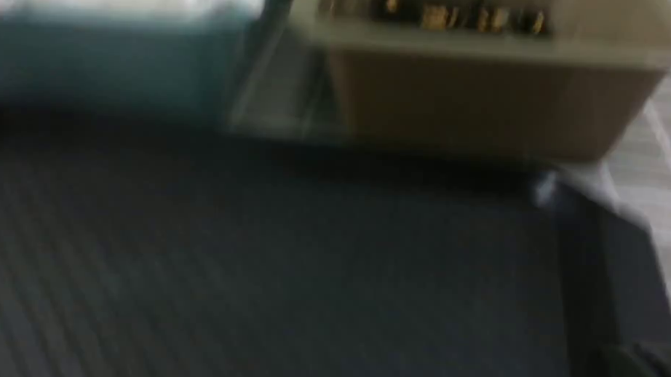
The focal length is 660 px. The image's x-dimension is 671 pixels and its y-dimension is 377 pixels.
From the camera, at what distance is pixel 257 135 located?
0.401 meters

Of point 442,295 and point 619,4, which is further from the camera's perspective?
point 619,4

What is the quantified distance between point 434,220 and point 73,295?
6.99 inches

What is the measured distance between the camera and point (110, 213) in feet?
1.139

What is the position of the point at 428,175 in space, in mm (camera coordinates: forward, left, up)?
(384, -54, 8)

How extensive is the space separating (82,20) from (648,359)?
35.4cm

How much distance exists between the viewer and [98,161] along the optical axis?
38.4 centimetres

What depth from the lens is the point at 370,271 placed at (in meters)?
0.316

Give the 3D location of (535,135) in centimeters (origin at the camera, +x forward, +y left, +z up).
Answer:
(39.6, -12.2, 3.2)

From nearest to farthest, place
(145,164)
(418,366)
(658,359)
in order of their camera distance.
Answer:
(658,359), (418,366), (145,164)

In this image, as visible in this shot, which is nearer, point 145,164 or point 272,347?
point 272,347

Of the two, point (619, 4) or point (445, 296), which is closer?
point (445, 296)

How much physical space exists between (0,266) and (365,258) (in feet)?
0.548

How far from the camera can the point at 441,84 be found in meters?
0.372

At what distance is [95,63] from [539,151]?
0.271m

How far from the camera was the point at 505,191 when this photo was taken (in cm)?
37.2

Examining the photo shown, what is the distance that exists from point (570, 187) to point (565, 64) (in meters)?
0.065

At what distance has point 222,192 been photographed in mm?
364

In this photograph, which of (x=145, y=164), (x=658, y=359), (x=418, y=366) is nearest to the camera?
(x=658, y=359)

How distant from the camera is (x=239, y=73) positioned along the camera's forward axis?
468 millimetres

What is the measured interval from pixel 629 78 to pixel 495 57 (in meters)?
0.075

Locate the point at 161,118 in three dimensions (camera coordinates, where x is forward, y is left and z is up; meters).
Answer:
(0.419, 0.106, 0.042)

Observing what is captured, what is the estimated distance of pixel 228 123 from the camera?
0.427 metres
